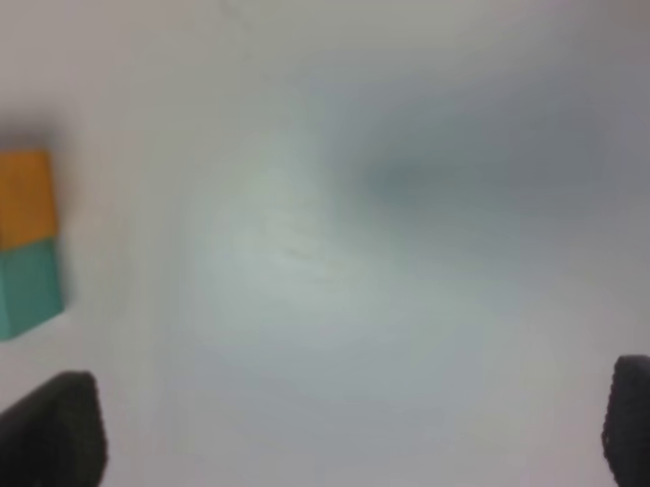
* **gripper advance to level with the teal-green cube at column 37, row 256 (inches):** 5.8
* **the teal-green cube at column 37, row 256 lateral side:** left
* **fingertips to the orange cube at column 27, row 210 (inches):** 7.7
